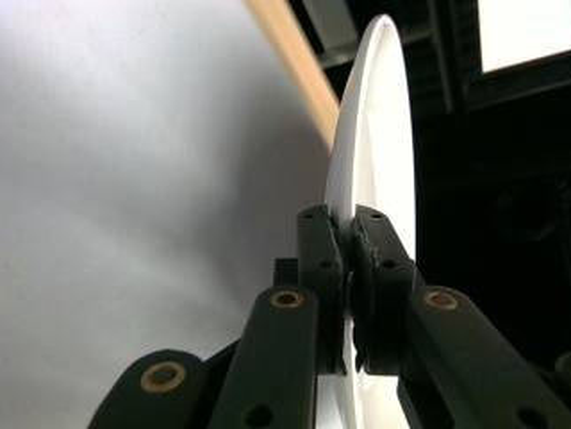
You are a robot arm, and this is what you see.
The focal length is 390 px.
The camera depth at the spot at (257,251) is 6.7 inches.
The straight-line distance between the spot at (257,251) and the spot at (311,342) is 4.4 inches.
The distance from the camera to the spot at (331,243) exceeds that to the spot at (311,342) by 1.3 inches.
Out of the spot at (311,335) and the spot at (570,16), closest to the camera is the spot at (311,335).
The spot at (190,285) lies at roughly 5.2 inches from the camera.
The estimated depth of the spot at (0,256) from the camera is 3.3 inches.
